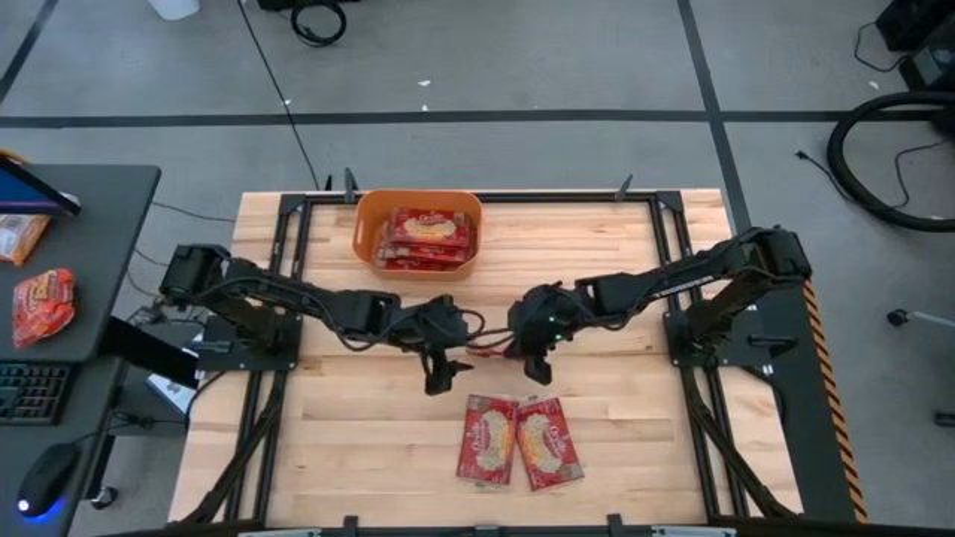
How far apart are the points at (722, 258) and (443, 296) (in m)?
0.465
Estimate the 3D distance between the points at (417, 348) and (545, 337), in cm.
22.6
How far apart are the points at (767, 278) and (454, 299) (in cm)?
50.5
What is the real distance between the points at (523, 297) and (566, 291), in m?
0.182
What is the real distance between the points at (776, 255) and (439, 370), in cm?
54.6
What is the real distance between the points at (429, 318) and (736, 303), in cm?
51.6
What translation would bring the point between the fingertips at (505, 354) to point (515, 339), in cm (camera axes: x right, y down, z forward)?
1.9, -3.3, -2.3
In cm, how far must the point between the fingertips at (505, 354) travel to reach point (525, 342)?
7.3
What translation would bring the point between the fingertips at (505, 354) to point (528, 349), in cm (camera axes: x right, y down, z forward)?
3.9, -2.1, -7.0
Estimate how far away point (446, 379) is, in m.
0.805
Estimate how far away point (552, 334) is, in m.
0.834
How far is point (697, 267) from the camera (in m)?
0.695
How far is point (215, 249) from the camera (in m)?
0.684
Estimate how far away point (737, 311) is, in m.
0.836
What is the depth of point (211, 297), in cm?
67.0
